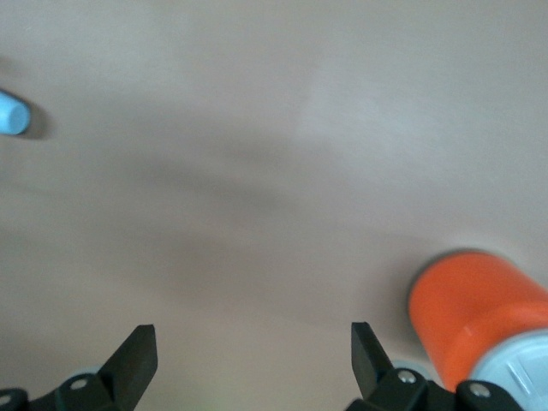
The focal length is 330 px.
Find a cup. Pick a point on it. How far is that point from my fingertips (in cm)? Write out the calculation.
Where the fingertips would meet: at (254, 327), depth ≈ 16.4 cm
Cup: at (10, 113), depth ≈ 51.2 cm
Ahead = object depth − fingertip depth = 51.2 − 16.4 = 34.8 cm
Right of the fingertips ≈ -40.3 cm
Down from the fingertips ≈ -20.5 cm
Straight-line distance = √(ahead² + right² + down²) = √(34.8² + (-40.3)² + (-20.5)²) = 57.1 cm
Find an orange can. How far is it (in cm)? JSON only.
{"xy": [475, 312], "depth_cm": 37.3}
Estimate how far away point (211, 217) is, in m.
0.558
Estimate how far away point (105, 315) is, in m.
0.630
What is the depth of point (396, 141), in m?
0.492
